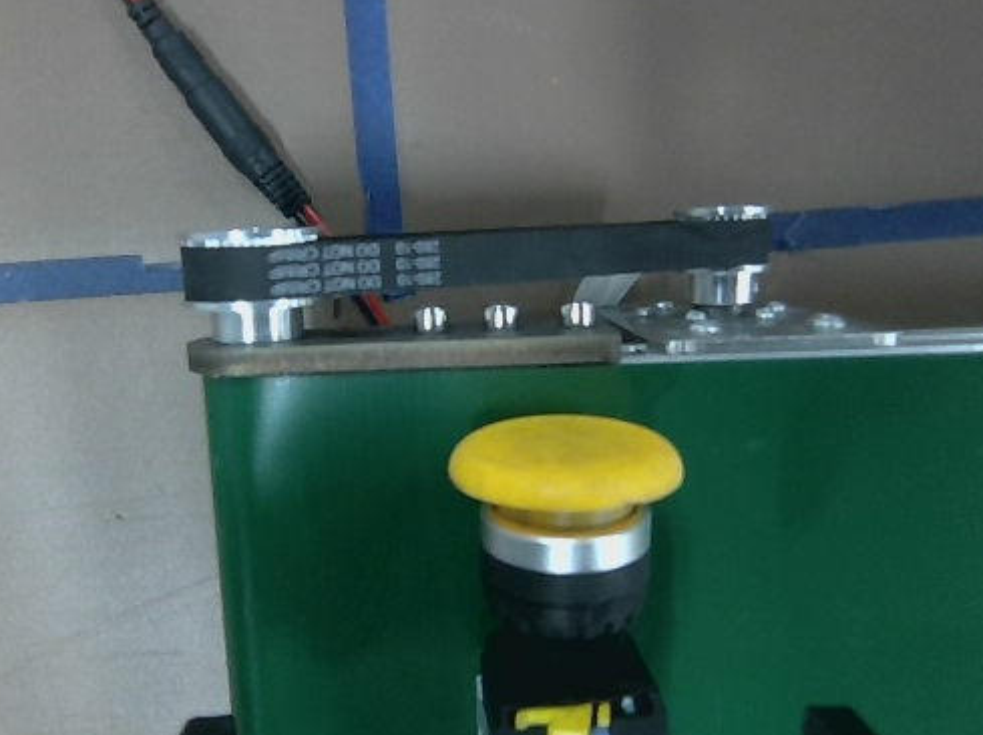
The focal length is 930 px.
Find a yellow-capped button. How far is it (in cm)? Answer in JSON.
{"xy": [529, 464], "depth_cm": 16.3}
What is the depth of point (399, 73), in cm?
23.1
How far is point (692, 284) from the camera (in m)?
0.21
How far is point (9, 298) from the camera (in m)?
0.24
